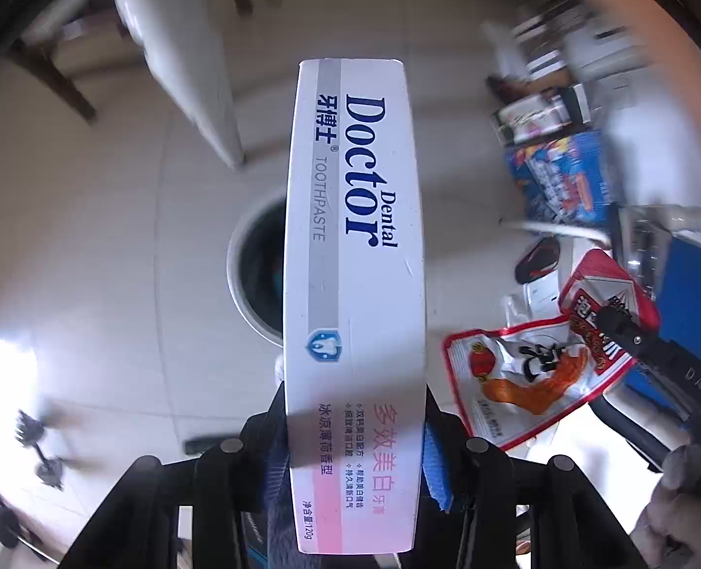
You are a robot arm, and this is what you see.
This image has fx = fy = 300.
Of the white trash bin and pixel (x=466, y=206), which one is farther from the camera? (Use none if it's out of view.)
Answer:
pixel (x=466, y=206)
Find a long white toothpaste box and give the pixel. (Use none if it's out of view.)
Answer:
(x=355, y=251)
